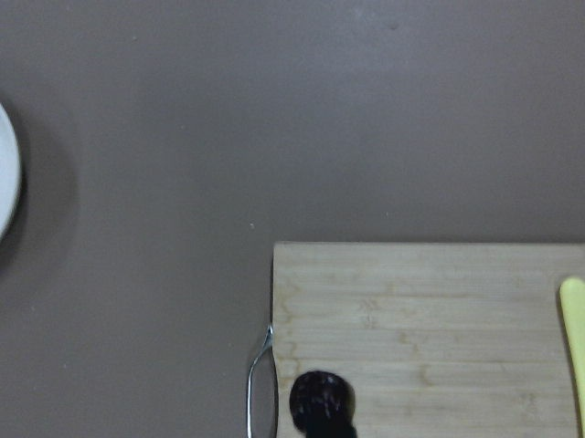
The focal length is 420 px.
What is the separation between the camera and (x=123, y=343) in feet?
1.091

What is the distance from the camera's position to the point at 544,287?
0.320m

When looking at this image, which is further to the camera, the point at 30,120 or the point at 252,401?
the point at 30,120

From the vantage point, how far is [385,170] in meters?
0.350

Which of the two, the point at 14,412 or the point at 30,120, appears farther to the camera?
the point at 30,120

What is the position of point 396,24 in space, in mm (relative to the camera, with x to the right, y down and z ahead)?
(89, -168, 367)

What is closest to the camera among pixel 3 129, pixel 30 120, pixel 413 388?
pixel 413 388

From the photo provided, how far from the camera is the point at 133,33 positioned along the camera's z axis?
369mm

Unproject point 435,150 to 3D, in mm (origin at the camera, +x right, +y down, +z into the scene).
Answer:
(118, -56, 351)

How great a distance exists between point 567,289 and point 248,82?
299mm

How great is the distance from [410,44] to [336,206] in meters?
0.156

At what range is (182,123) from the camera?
1.172 ft

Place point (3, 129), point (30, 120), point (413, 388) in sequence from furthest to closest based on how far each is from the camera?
1. point (30, 120)
2. point (3, 129)
3. point (413, 388)

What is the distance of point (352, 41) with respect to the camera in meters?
0.365

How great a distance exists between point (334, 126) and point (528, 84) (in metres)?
0.169

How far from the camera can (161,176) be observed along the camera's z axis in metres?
0.351

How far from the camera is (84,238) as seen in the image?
0.344 m

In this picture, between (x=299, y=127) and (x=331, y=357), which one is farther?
(x=299, y=127)

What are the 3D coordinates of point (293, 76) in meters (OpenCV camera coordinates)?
(0.000, -0.121, 0.361)

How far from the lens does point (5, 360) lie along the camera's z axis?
33.2cm

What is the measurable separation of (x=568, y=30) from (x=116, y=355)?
465 mm

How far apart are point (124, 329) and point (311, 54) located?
27.5 cm

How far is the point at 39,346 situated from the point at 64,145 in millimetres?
164
